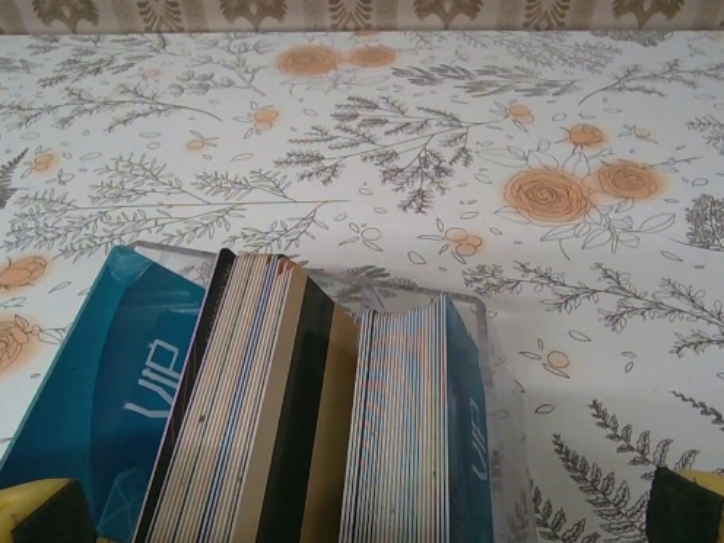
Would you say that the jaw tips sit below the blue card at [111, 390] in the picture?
yes
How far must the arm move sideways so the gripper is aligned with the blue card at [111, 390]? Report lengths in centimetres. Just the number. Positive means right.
-5.8
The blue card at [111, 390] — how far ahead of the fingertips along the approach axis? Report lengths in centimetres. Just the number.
3.8
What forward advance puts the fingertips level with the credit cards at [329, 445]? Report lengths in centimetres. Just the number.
3.0
